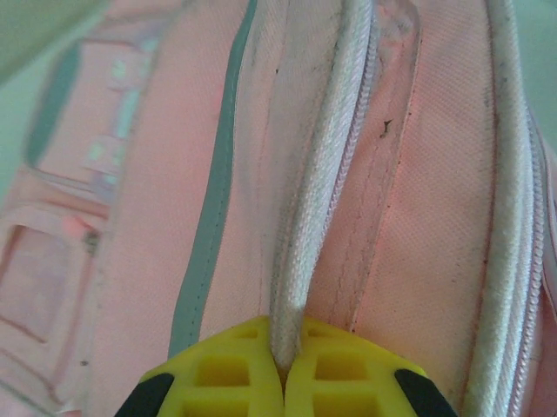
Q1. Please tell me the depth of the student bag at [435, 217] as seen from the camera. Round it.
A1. Roughly 9 centimetres from the viewpoint.

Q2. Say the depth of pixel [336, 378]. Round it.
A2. Approximately 7 centimetres.

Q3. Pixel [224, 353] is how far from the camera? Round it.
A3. It's roughly 7 centimetres from the lens.

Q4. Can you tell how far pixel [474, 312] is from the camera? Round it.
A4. Maybe 8 centimetres.

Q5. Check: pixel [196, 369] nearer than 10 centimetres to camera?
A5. Yes.

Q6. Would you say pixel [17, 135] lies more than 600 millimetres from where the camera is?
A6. No.

